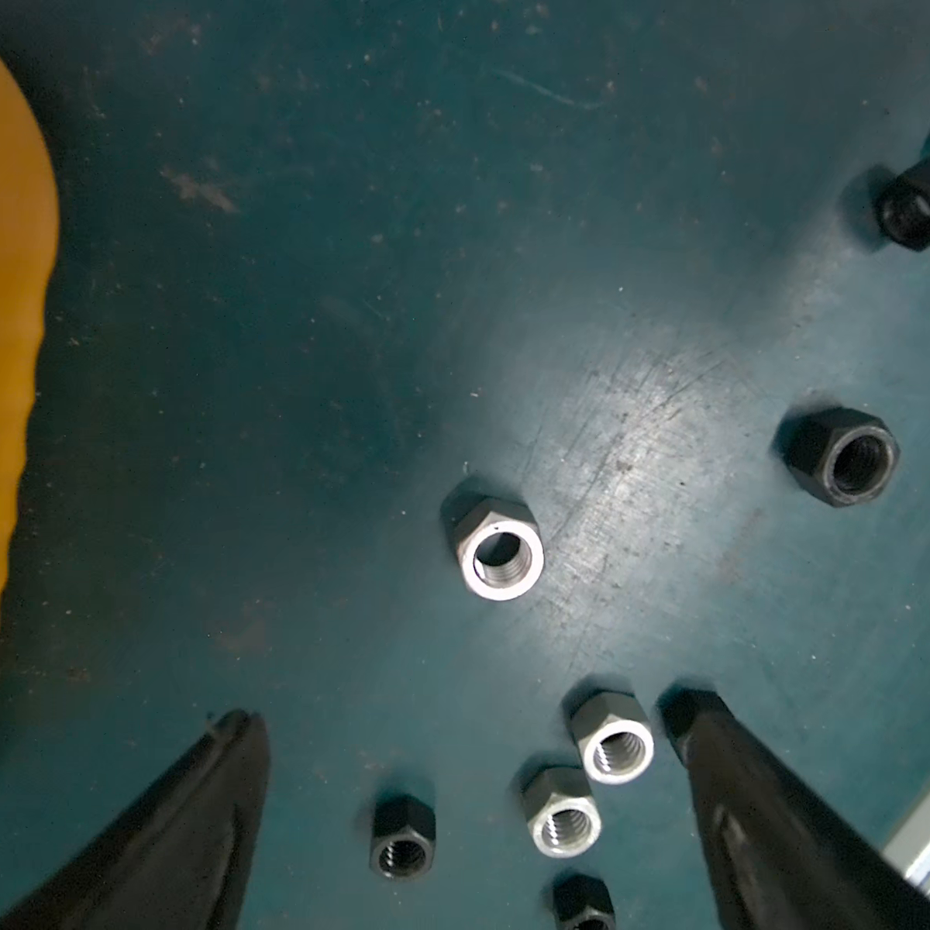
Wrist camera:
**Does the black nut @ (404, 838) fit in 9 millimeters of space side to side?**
No

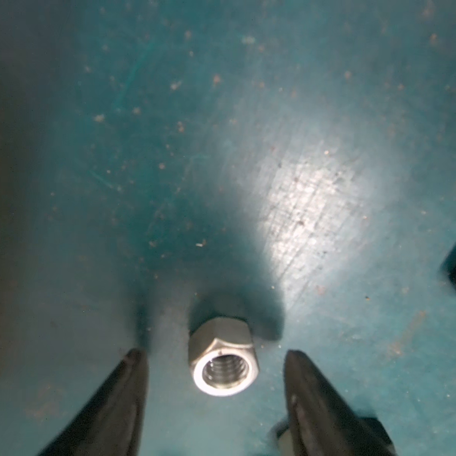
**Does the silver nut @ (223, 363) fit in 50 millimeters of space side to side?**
Yes

